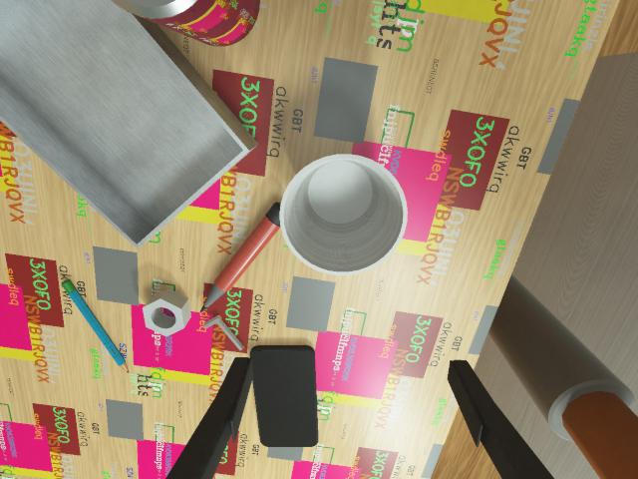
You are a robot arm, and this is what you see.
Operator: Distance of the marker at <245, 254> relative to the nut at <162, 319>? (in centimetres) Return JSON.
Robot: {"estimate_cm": 12.2}
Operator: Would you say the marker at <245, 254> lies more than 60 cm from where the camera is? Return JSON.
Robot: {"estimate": false}
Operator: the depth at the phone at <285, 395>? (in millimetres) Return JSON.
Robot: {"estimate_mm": 408}
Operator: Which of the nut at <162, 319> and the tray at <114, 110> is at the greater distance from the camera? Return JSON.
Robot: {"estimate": "nut"}
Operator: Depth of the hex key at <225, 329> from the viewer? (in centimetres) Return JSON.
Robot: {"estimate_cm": 38.0}
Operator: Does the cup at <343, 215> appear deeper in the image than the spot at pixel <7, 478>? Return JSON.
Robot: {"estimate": false}
